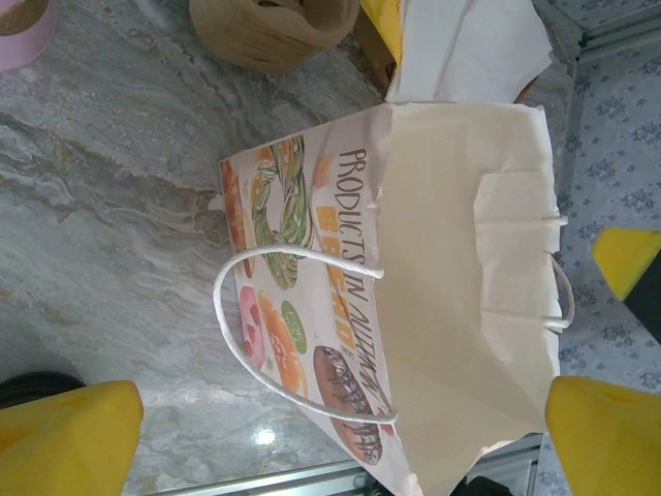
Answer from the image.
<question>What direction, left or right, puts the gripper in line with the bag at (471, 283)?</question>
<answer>Right</answer>
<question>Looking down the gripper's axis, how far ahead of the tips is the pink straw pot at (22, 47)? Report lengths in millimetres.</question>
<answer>244 millimetres</answer>
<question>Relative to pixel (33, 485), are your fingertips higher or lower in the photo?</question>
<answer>Higher</answer>
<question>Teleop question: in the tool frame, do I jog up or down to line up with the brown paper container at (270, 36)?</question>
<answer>Up</answer>
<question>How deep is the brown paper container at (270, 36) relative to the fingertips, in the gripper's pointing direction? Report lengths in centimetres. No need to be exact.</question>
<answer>26 centimetres</answer>
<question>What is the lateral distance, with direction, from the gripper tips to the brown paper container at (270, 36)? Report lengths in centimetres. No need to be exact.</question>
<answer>Left 5 centimetres</answer>
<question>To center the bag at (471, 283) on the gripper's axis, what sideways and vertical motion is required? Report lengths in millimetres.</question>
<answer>Right 93 millimetres; down 74 millimetres</answer>
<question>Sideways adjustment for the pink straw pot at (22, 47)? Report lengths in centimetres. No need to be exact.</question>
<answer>Left 22 centimetres</answer>
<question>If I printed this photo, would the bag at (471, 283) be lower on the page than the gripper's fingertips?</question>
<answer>No</answer>
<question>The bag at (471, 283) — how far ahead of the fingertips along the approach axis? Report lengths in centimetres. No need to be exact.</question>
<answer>18 centimetres</answer>
